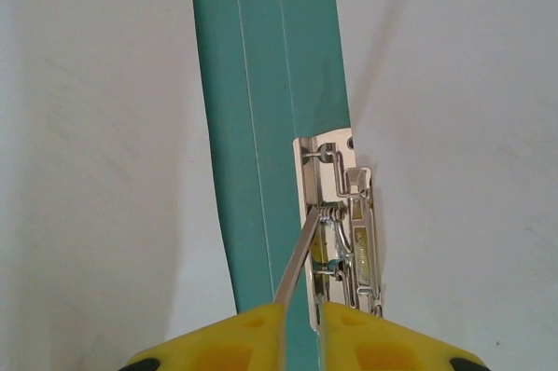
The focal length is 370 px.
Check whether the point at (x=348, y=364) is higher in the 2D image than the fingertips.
no

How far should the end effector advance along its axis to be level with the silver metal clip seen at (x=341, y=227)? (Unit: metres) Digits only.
0.059

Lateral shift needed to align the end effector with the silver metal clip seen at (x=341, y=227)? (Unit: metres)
0.016 to the right

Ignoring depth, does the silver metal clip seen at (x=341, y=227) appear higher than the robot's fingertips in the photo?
yes

